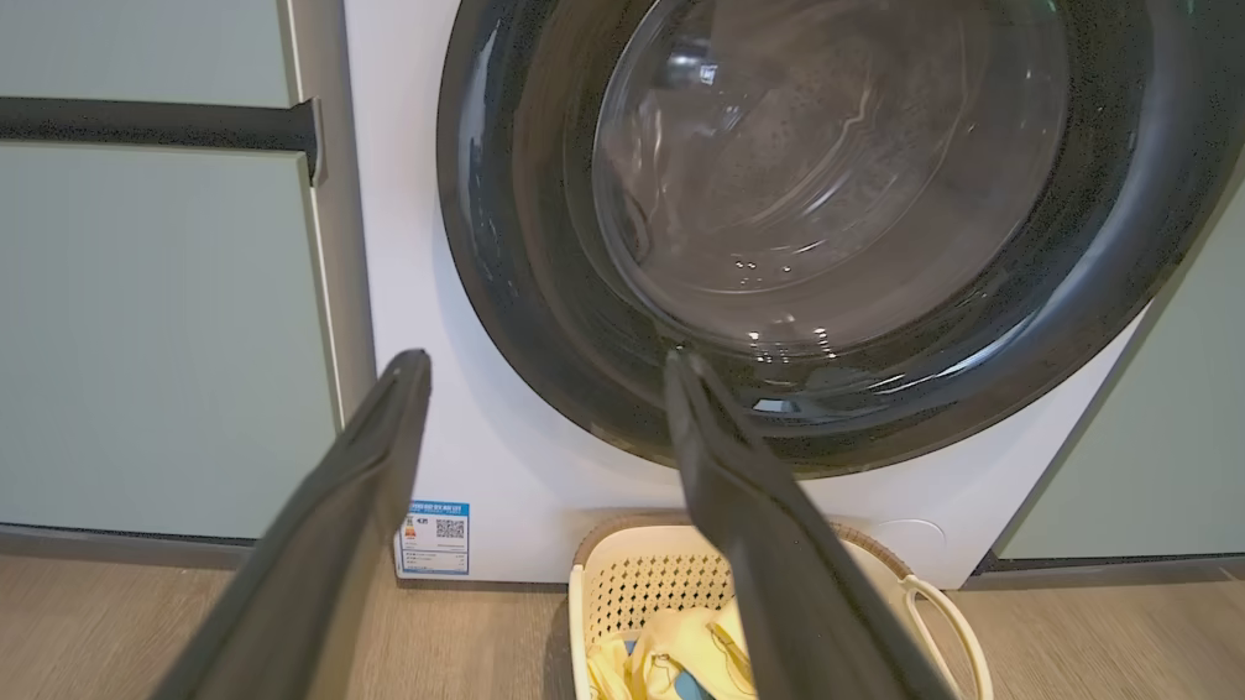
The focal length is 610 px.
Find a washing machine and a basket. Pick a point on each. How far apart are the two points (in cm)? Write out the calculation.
Washing machine: pixel (807, 109), depth ≈ 37.8 cm
Basket: pixel (648, 567), depth ≈ 53.9 cm
Gap in the image plane ≈ 37.1 cm
Depth gap = 53.9 - 37.8 = 16.1 cm
Total distance = sqrt(gap in the image plane^2 + depth gap^2) = sqrt(37.1^2 + 16.1^2) = 40.4 cm
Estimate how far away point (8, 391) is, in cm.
47.1
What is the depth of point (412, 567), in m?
0.590
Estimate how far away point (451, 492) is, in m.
0.532
